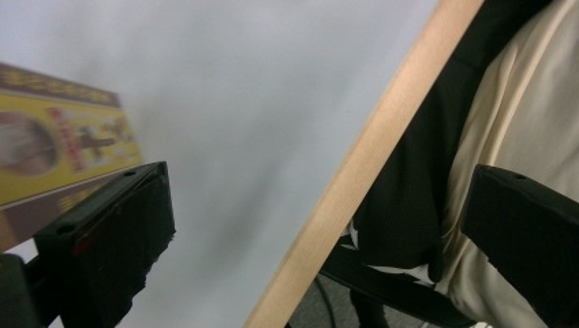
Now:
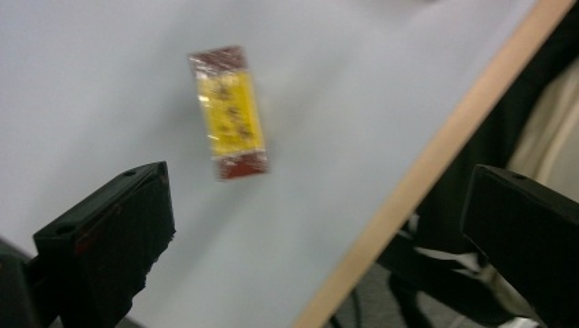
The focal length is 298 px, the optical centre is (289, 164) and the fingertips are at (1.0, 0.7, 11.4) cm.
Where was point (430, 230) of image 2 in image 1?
[372, 246]
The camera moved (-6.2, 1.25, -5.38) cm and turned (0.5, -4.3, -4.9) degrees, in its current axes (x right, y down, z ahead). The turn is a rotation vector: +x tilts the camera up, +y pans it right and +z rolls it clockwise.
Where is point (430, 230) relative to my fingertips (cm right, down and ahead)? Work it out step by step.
Same point in image 1: (372, 246)
Lens distortion: small
Corrected for the turn = (372, 246) rotated by (-0.5, 4.3, 4.9) degrees = (389, 259)
Parallax in x = 389 − 430 = -41 px
Pixels from centre = 389 − 289 = 100 px
Depth = (focal length × move right − pixels from centre × move ahead) / parallax = (298 × (-6.2) − 100 × (-5.38)) / (-41) = (-1847.6 − (-538)) / (-41) = -1309.6 / (-41) = 31.9 cm
Right of the camera ≈ 15.3 cm
Down from the camera ≈ 7.1 cm
Offset = (right, down, depth) − fingertips = (15.3, 7.1, 31.9) − (1.0, 0.7, 11.4) = (14.3, 6.4, 20.5) cm
Is that point where the fingertips would close? no
